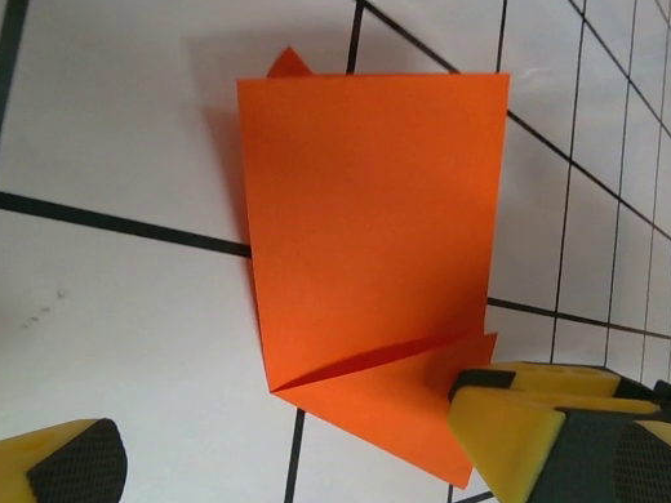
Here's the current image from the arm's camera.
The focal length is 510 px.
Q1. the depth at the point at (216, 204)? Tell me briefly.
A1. Roughly 15.0 centimeters from the viewpoint.

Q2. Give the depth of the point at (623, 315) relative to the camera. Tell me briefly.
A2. Looks like 40.7 centimeters.

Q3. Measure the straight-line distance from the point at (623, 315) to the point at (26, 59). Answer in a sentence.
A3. I get 43.3 centimeters.

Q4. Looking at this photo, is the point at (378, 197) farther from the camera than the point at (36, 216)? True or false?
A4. true

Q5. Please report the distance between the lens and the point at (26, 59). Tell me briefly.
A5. About 11.7 centimeters from the camera.

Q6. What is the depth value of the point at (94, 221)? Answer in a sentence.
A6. Its depth is about 12.8 centimeters.

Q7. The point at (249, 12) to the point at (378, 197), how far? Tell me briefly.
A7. 6.9 centimeters

